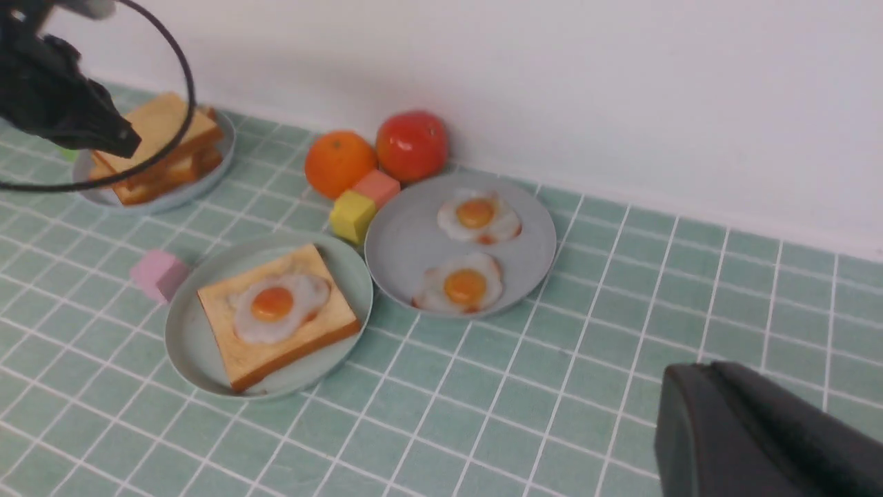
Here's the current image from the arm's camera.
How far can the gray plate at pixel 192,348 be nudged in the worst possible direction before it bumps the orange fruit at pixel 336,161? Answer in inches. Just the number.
1.9

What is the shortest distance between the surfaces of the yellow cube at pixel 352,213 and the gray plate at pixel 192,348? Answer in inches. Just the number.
0.5

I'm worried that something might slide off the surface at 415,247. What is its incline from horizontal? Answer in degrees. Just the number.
1

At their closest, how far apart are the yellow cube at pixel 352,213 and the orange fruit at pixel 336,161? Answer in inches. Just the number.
0.4

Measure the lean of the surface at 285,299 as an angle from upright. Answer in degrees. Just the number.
83

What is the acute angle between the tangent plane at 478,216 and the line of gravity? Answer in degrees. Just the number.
83

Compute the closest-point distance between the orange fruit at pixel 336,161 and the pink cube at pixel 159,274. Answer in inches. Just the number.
5.8

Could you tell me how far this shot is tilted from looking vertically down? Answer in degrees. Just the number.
43

